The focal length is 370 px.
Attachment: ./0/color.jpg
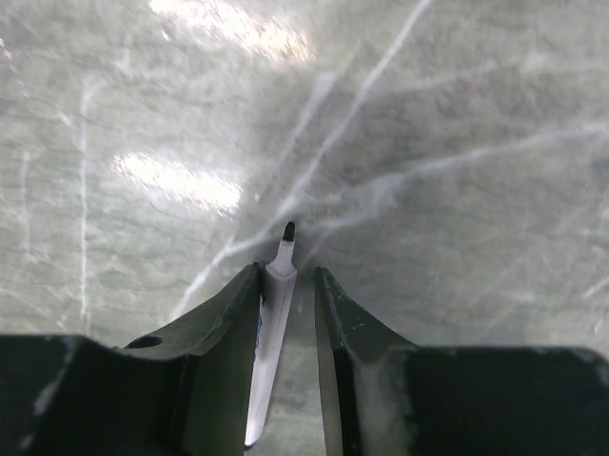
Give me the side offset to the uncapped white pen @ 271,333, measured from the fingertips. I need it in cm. left: 0.8 cm
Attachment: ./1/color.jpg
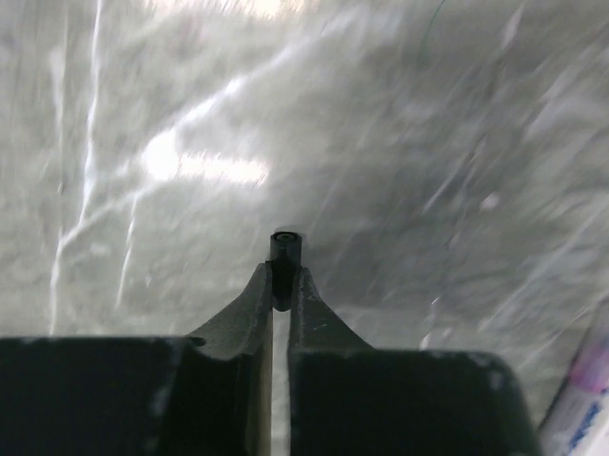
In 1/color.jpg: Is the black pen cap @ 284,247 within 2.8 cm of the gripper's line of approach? yes
